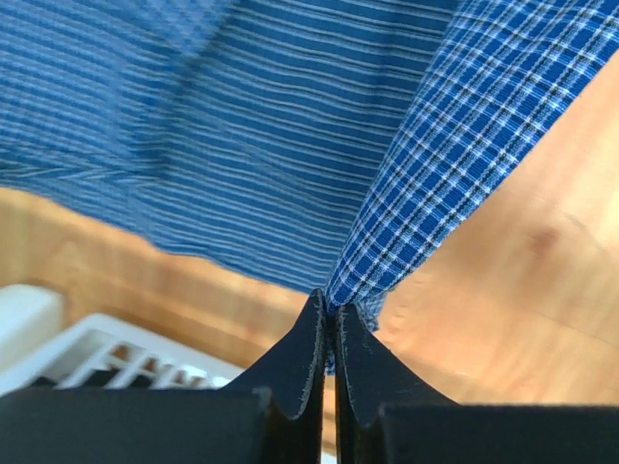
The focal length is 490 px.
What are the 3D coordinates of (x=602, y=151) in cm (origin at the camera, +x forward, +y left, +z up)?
(22.5, -14.1, 3.9)

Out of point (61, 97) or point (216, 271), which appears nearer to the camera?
point (61, 97)

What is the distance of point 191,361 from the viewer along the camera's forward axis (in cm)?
29.3

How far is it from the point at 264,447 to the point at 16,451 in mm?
16

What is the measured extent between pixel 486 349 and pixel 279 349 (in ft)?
0.71

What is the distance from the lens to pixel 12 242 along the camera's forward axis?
0.33 metres

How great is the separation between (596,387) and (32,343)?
13.19 inches

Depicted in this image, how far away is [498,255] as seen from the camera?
25.6 cm

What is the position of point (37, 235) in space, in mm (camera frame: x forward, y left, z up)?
(320, 175, -2)

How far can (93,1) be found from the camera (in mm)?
243

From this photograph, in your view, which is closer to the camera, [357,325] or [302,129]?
[357,325]

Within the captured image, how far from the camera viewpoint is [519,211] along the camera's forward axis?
0.804 ft

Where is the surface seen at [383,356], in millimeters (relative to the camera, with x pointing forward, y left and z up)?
(93, -14, -24)

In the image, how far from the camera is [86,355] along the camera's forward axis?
0.28 metres

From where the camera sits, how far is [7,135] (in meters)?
0.27

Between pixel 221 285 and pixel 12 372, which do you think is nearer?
pixel 12 372

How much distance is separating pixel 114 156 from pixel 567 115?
9.21 inches

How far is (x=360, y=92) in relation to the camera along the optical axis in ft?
0.77

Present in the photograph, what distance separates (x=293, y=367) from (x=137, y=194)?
220 millimetres

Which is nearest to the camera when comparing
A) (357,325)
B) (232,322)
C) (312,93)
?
(357,325)

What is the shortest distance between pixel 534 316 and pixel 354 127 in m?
0.14

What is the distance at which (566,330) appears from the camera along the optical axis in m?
0.26

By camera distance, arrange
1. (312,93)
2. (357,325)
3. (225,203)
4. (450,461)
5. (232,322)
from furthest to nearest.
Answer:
(232,322) → (225,203) → (312,93) → (357,325) → (450,461)
